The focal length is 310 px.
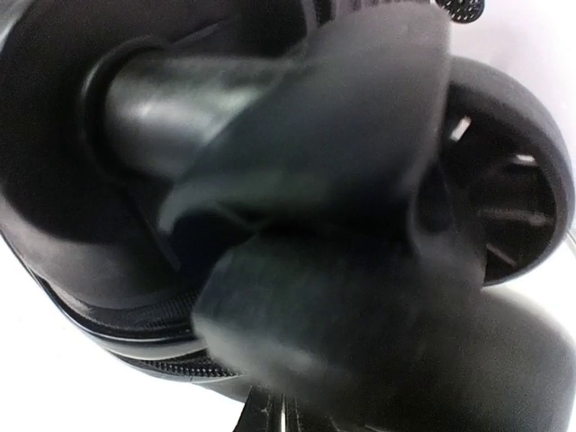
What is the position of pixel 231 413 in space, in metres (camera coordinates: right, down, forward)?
(-0.033, 0.129, 0.173)

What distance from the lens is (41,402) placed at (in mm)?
171

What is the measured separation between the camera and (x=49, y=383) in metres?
0.183

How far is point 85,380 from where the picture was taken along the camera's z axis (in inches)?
7.36

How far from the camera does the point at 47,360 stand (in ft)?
0.643

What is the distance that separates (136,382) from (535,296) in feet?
1.094

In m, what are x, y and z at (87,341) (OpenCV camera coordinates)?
(-0.162, 0.104, 0.209)

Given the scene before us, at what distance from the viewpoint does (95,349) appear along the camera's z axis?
204 mm

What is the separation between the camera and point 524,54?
0.262 m

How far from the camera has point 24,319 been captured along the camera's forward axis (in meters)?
0.221

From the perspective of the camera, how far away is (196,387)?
18.6 centimetres

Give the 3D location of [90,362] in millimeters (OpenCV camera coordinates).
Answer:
(-154, 117, 197)

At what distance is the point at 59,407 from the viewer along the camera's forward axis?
6.71 inches
